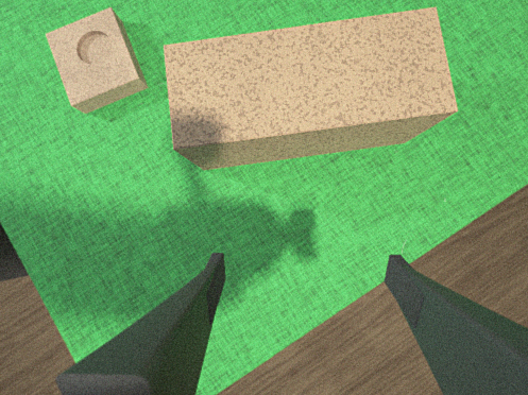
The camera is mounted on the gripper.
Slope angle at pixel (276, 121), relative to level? 0 degrees.
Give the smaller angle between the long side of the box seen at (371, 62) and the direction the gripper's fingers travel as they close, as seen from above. 8 degrees.
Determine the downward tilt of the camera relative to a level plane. 84 degrees.
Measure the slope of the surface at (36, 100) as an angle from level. 0 degrees.
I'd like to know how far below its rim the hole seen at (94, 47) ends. 0.004 m.
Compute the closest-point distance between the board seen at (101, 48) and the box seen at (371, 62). 0.047 m.
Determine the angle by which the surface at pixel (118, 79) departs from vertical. 89 degrees.
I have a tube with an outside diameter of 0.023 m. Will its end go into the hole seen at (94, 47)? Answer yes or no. Yes.
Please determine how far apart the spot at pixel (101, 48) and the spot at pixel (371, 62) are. 0.238 m.
